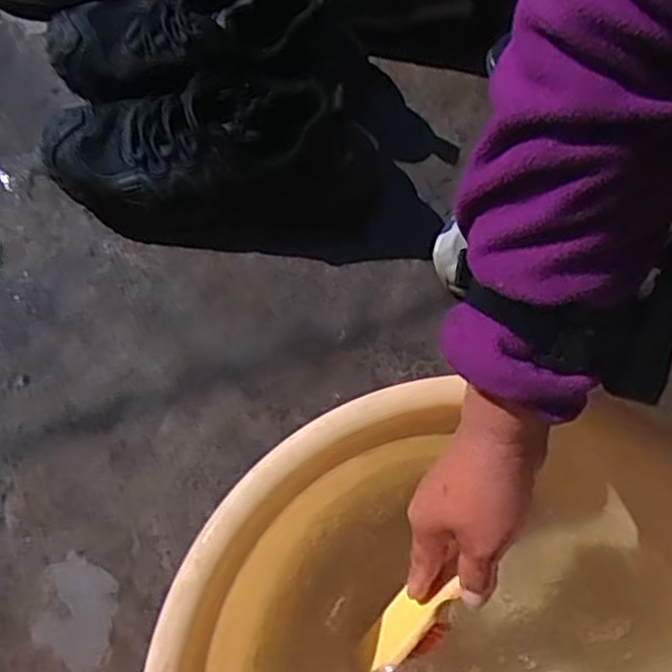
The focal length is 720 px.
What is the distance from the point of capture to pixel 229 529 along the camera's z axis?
446 millimetres

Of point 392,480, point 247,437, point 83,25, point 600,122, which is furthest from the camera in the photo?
point 83,25

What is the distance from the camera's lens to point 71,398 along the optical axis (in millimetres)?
639

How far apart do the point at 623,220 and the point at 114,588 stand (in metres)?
0.475

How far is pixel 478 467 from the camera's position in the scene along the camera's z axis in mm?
388

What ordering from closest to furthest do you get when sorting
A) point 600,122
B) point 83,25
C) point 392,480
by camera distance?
point 600,122 → point 392,480 → point 83,25

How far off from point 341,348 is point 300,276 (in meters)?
0.082

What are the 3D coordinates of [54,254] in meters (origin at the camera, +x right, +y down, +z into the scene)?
(-0.265, -0.077, 0.681)

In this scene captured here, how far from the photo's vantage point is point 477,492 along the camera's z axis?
1.284 feet

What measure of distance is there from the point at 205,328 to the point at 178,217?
103 mm

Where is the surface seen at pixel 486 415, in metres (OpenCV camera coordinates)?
(0.079, 0.042, 0.377)

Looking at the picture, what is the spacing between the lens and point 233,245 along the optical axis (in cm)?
66.2

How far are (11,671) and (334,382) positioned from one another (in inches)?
13.38

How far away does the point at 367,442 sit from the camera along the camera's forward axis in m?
0.483

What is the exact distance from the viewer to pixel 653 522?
49.9 centimetres

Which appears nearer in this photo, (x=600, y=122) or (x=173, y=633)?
(x=600, y=122)

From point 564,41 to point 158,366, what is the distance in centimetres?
46.1

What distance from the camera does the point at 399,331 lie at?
63.3cm

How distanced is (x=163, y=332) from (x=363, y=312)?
0.593 ft

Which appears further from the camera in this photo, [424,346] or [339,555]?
[424,346]

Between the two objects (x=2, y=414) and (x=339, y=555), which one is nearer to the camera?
(x=339, y=555)

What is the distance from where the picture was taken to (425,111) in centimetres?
70.6

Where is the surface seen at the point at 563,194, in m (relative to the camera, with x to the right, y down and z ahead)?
(0.098, -0.061, 0.307)
